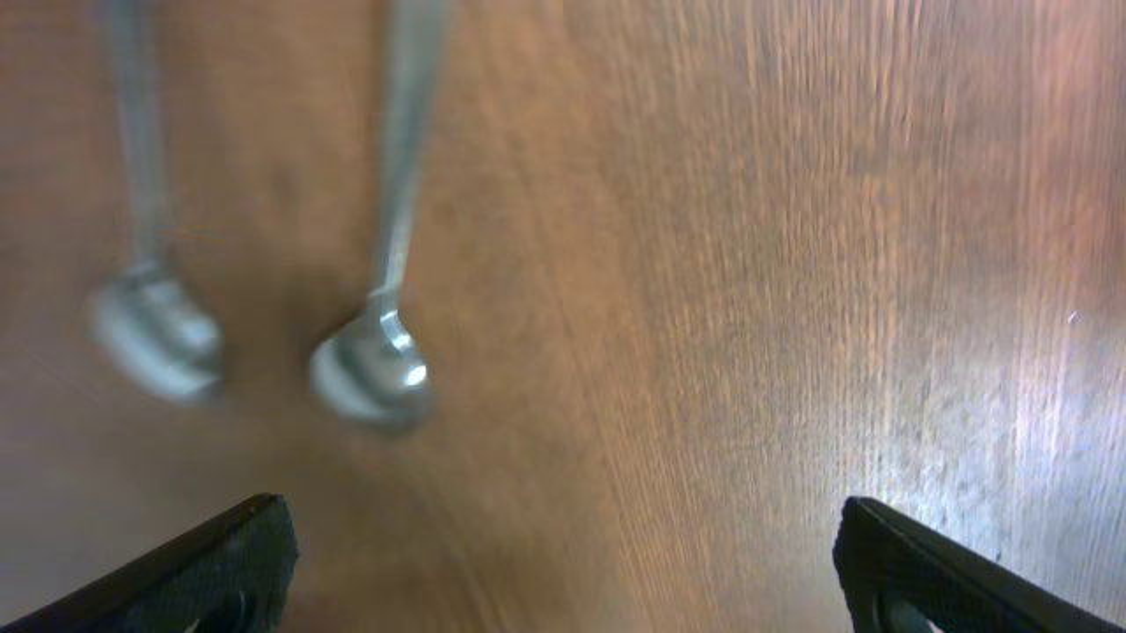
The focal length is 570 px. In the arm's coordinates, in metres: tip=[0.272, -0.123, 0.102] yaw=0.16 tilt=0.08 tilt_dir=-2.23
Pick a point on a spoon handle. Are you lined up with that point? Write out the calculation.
Spoon handle: at (405, 129)
Going straight down, the gripper lands at: (579, 268)
Offset right in the picture ≈ -0.053 m
Offset up in the picture ≈ 0.045 m
Picture right, in the arm's axes = (cos(yaw), sin(yaw)) = (cos(0.16), sin(0.16)) = (0.987, 0.159)
Picture up, in the arm's axes = (-sin(yaw), cos(yaw)) = (-0.159, 0.987)
Move = offset right × picture right + offset up × picture up = -0.053 × (0.987, 0.159) + 0.045 × (-0.159, 0.987) = (-0.059, 0.036) m
Goal = tip + move = (0.272, -0.123) + (-0.059, 0.036) = (0.213, -0.087) m
Distance to move = √((-0.059)² + 0.036²) = 0.069 m
Lined up (within 0.02 m)? 0.069 ≥ 0.02, so no
